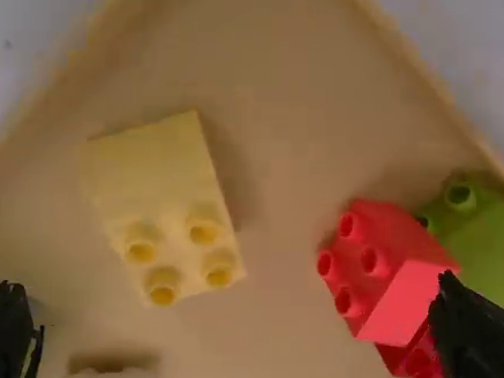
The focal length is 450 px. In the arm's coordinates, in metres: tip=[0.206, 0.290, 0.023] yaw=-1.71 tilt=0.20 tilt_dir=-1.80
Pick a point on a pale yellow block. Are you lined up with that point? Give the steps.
Pale yellow block: pixel (164, 204)
Where the gripper would land: (207, 233)
Gap right in the picture ≈ -0.010 m
Gap up in the picture ≈ 0.009 m
Picture right, in the arm's axes = (cos(yaw), sin(yaw)) = (cos(-1.71), sin(-1.71)) = (-0.139, -0.990)
Picture up, in the arm's axes = (-sin(yaw), cos(yaw)) = (0.990, -0.139)
Move = gap right · picture right + gap up · picture up = -0.010 · (-0.139, -0.990) + 0.009 · (0.990, -0.139) = (0.010, 0.009) m
Goal = tip + move = (0.206, 0.290) + (0.010, 0.009) = (0.216, 0.299) m
Length of the move = √(0.010² + 0.009²) = 0.013 m
Lined up (within 0.02 m)? 0.013 < 0.02, so yes
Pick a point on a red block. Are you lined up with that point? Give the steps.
Red block: pixel (383, 269)
Where the gripper would land: (207, 233)
Gap right in the picture ≈ 0.048 m
Gap up in the picture ≈ -0.014 m
Picture right, in the arm's axes = (cos(yaw), sin(yaw)) = (cos(-1.71), sin(-1.71)) = (-0.139, -0.990)
Picture up, in the arm's axes = (-sin(yaw), cos(yaw)) = (0.990, -0.139)
Move = gap right · picture right + gap up · picture up = 0.048 · (-0.139, -0.990) + (-0.014) · (0.990, -0.139) = (-0.021, -0.046) m
Goal = tip + move = (0.206, 0.290) + (-0.021, -0.046) = (0.185, 0.244) m
Length of the move = √((-0.021)² + (-0.046)²) = 0.051 m
Lined up (within 0.02 m)? 0.051 ≥ 0.02, so no
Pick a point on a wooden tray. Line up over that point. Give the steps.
Wooden tray: pixel (285, 51)
Where the gripper would land: (207, 233)
Gap right in the picture ≈ 0.027 m
Gap up in the picture ≈ 0.041 m
Picture right, in the arm's axes = (cos(yaw), sin(yaw)) = (cos(-1.71), sin(-1.71)) = (-0.139, -0.990)
Picture up, in the arm's axes = (-sin(yaw), cos(yaw)) = (0.990, -0.139)
Move = gap right · picture right + gap up · picture up = 0.027 · (-0.139, -0.990) + 0.041 · (0.990, -0.139) = (0.037, -0.032) m
Goal = tip + move = (0.206, 0.290) + (0.037, -0.032) = (0.243, 0.258) m
Length of the move = √(0.037² + (-0.032)²) = 0.049 m
Already lined up (within 0.02 m)? 0.049 ≥ 0.02, so no
